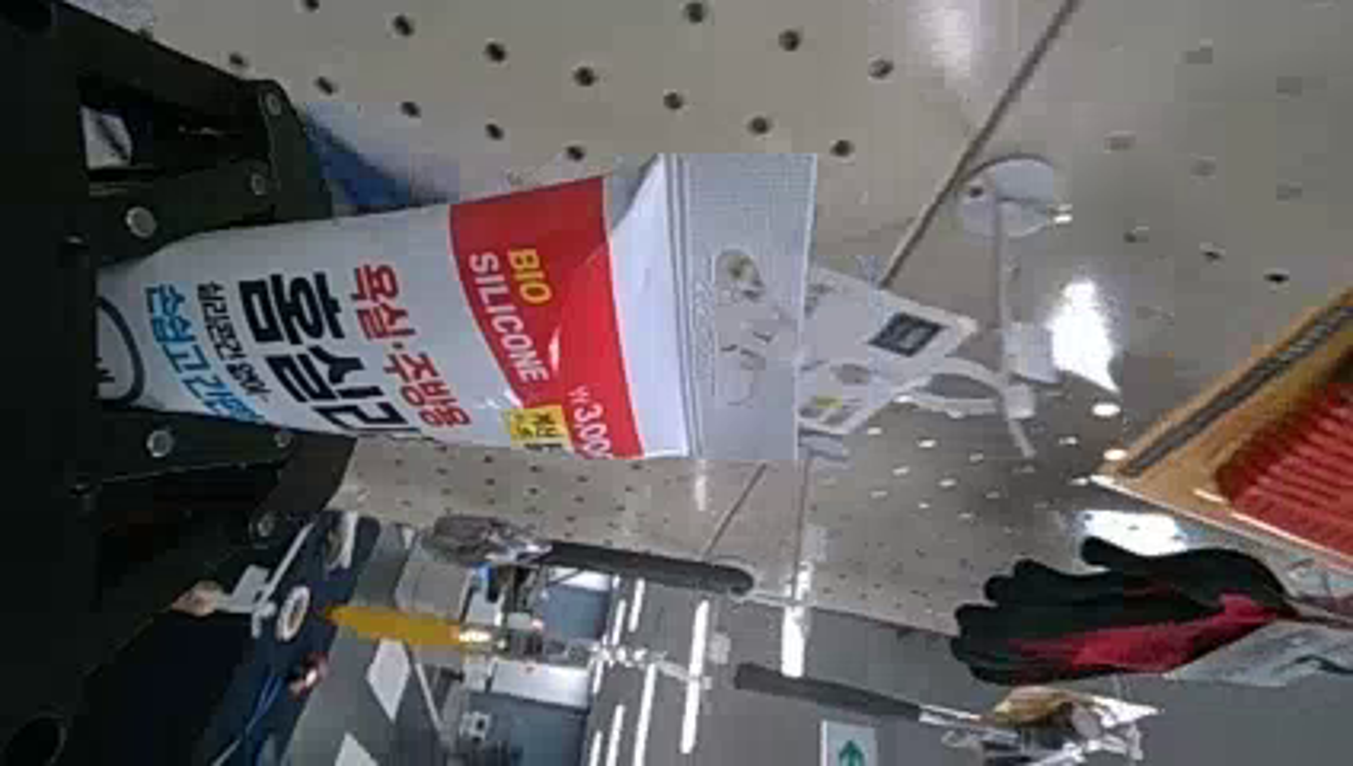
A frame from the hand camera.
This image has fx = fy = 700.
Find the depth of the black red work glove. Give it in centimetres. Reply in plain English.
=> Relative to the camera, the black red work glove sits at a depth of 32.4 cm.
